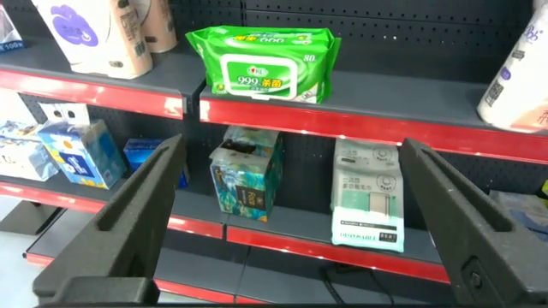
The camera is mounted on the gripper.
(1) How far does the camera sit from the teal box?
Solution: 621 millimeters
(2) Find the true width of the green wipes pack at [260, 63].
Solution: 105 millimeters
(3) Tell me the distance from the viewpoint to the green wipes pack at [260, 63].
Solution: 399 millimeters
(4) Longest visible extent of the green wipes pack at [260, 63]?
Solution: 194 millimeters
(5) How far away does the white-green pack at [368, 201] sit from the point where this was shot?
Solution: 697 millimeters
